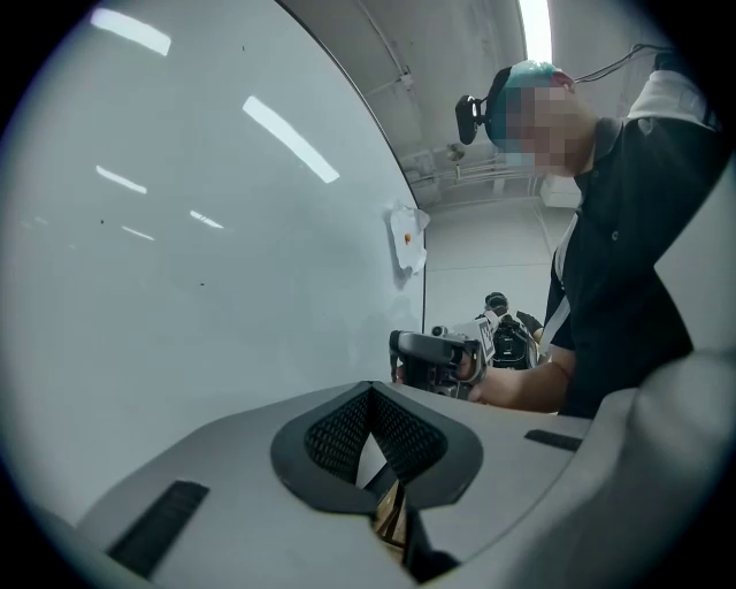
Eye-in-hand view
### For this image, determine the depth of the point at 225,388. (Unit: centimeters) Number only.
10.6

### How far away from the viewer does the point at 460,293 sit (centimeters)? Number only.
199.7

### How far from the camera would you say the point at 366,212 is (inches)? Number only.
12.0

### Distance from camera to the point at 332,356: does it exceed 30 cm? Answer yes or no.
no

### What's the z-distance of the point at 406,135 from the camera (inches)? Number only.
54.7

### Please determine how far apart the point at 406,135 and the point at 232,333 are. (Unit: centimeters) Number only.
217.0

